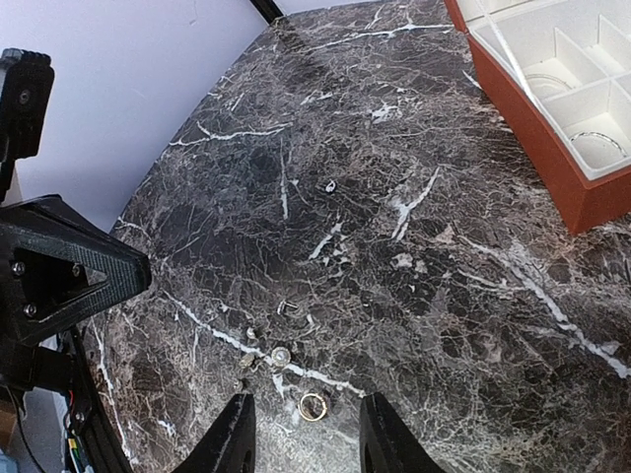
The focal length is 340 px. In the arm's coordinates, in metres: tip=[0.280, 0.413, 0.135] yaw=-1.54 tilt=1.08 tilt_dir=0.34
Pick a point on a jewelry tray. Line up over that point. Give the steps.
Jewelry tray: pixel (566, 48)
Going straight down, the gripper lands at: (406, 411)
Offset right in the picture: about 0.207 m
Offset up in the picture: about 0.240 m
Picture right, in the arm's axes = (cos(yaw), sin(yaw)) = (cos(-1.54), sin(-1.54)) = (0.031, -1.000)
Picture up, in the arm's axes = (-sin(yaw), cos(yaw)) = (1.000, 0.031)
Move = offset right * picture right + offset up * picture up = 0.207 * (0.031, -1.000) + 0.240 * (1.000, 0.031) = (0.246, -0.200) m
Goal = tip + move = (0.280, 0.413) + (0.246, -0.200) = (0.526, 0.213) m
Distance to move = sqrt(0.246^2 + (-0.200)^2) = 0.317 m
Lined up to begin with (within 0.02 m)? 0.317 >= 0.02, so no
